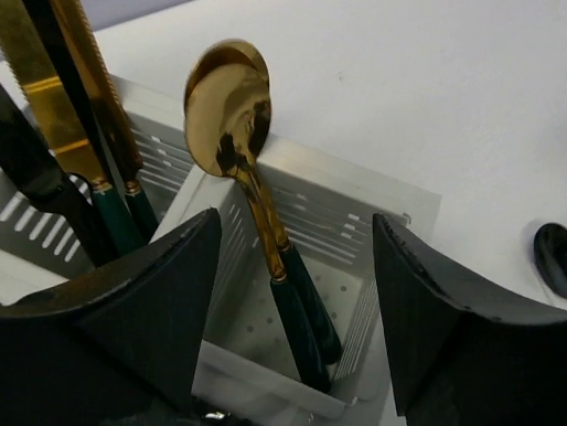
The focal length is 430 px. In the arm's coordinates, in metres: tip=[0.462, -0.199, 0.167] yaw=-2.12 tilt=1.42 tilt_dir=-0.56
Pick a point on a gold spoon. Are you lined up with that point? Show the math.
Gold spoon: pixel (228, 106)
Going straight down, the gripper lands at: (291, 277)
Error right in the picture ≈ -0.027 m
Error up in the picture ≈ 0.043 m
Picture right, in the arm's axes = (cos(yaw), sin(yaw)) = (cos(-2.12), sin(-2.12)) = (-0.522, -0.853)
Picture up, in the arm's axes = (-sin(yaw), cos(yaw)) = (0.853, -0.522)
Move = error right × picture right + error up × picture up = -0.027 × (-0.522, -0.853) + 0.043 × (0.853, -0.522) = (0.051, 0.001) m
Goal = tip + move = (0.462, -0.199) + (0.051, 0.001) = (0.513, -0.198) m
Length of the move = √(0.051² + 0.001²) = 0.051 m
Lined up (within 0.02 m)? 0.051 ≥ 0.02, so no
